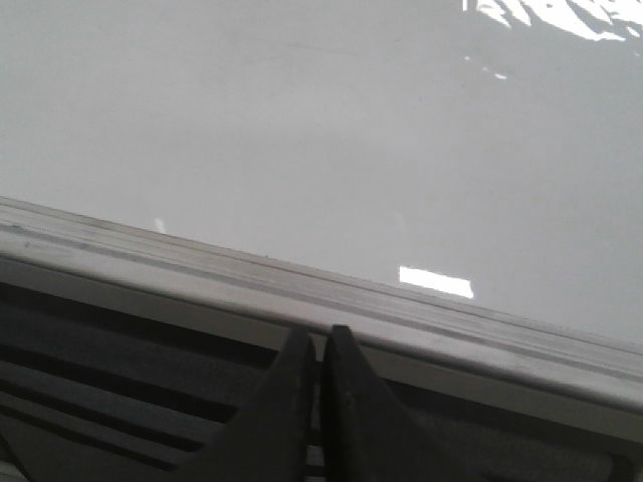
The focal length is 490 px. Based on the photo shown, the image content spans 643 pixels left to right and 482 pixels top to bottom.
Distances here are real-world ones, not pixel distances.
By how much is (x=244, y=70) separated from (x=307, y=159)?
2.10 inches

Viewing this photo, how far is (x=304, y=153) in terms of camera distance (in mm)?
214

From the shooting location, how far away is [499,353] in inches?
6.53

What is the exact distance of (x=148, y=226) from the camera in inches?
8.21

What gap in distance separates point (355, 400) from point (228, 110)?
0.170 m

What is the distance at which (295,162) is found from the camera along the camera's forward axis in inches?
8.39

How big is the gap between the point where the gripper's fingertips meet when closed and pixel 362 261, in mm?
84

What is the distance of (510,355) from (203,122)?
15.8 cm

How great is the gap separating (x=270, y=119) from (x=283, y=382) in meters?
0.153

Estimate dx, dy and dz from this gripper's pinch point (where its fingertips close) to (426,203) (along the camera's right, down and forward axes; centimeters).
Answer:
(4.3, -4.0, 8.5)

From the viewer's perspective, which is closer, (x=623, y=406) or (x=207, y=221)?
(x=623, y=406)

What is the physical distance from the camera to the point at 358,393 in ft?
0.275

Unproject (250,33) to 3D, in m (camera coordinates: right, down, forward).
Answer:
(-0.033, -0.087, 0.231)

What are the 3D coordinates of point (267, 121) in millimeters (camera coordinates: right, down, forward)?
(-24, -44, 220)

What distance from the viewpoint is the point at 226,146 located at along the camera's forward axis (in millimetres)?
219

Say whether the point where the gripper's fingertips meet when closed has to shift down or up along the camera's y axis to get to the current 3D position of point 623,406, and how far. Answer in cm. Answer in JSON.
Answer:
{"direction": "down", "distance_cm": 2.4}

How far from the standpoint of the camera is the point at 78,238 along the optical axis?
19.7 centimetres

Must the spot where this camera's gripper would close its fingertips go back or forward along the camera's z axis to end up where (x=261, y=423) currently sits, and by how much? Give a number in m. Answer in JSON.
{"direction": "back", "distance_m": 0.042}

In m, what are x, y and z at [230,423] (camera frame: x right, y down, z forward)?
(-0.014, 0.030, 0.075)

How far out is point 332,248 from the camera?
200 mm

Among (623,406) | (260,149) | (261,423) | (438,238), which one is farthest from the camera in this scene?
(260,149)

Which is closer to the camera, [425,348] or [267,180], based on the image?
[425,348]

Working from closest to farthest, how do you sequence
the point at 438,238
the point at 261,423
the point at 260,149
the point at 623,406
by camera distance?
the point at 261,423 → the point at 623,406 → the point at 438,238 → the point at 260,149

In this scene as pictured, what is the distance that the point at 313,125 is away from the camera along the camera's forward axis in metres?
0.217

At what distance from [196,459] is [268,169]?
15.8 cm

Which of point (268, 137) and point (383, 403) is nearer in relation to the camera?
point (383, 403)
